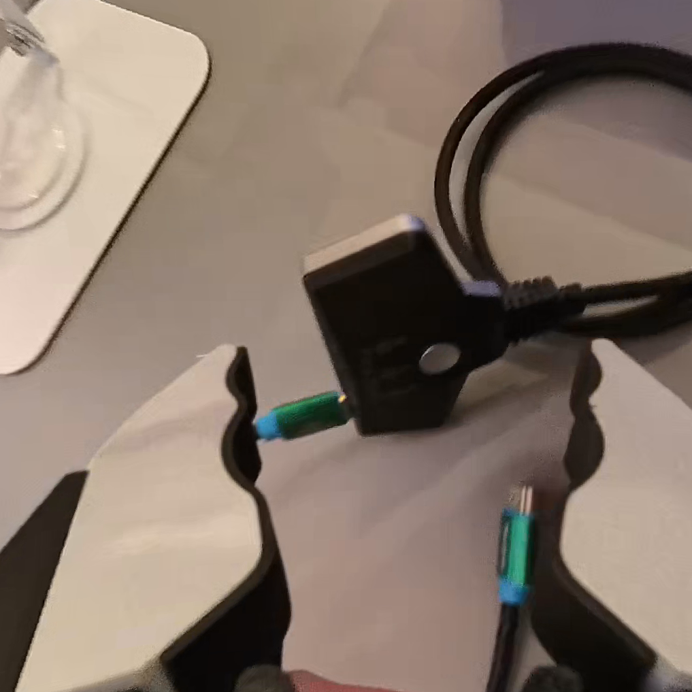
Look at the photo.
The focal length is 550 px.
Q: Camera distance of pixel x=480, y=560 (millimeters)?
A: I'd say 210 mm.
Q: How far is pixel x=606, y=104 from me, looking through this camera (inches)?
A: Depth: 9.5 in.
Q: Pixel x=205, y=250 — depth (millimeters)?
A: Maybe 308 mm.
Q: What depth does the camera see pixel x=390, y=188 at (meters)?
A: Roughly 0.273 m from the viewpoint.
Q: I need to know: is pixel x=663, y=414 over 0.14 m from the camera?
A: No.
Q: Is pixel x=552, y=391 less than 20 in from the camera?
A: Yes.
